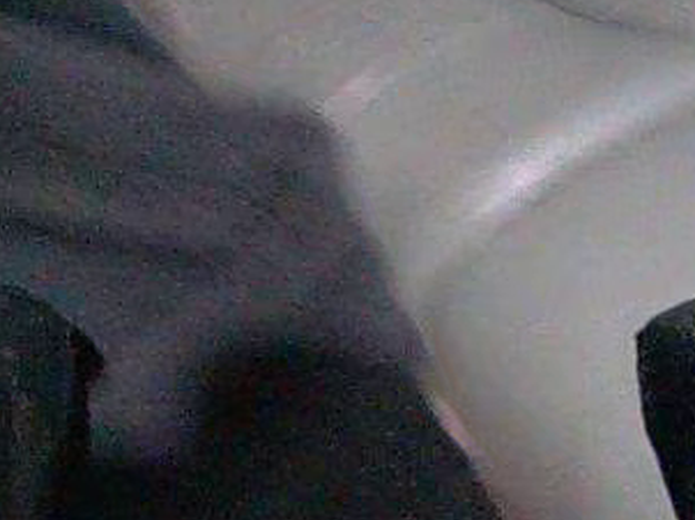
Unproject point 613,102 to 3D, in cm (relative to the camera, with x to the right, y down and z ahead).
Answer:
(15.5, -9.2, 55.0)

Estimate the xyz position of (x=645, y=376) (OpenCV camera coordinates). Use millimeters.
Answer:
(33, 13, 105)

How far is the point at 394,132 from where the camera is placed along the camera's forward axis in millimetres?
588

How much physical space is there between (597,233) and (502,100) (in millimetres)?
124

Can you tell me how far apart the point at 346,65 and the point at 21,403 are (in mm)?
581

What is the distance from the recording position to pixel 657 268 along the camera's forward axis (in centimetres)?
46.2

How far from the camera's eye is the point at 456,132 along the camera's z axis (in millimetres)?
567

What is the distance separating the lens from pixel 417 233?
1.784ft

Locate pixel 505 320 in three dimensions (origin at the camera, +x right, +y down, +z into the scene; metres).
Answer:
(0.081, 0.032, 0.484)

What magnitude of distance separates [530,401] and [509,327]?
4.2 cm

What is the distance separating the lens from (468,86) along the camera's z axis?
591 millimetres

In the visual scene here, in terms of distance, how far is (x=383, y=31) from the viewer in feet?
2.15

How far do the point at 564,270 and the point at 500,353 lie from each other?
5.4 centimetres

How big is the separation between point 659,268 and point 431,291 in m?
0.12

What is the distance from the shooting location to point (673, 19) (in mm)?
590

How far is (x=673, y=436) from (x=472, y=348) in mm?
400

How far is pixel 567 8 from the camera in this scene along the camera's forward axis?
2.090 feet

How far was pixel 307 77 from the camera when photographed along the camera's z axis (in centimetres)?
65.9
